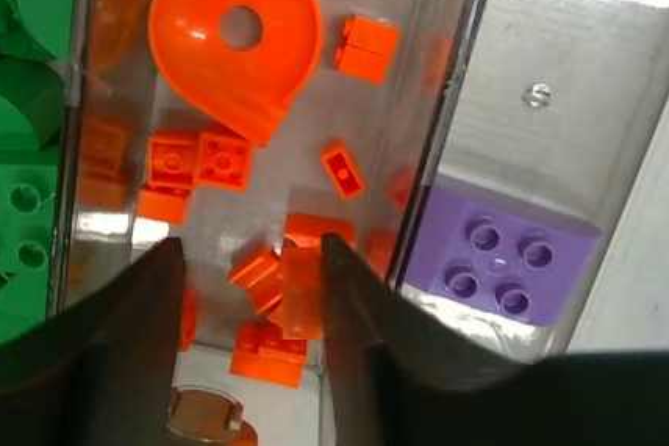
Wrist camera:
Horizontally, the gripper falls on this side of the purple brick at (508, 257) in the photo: left
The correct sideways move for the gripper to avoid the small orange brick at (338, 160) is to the left.
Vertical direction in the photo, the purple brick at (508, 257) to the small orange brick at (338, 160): up.
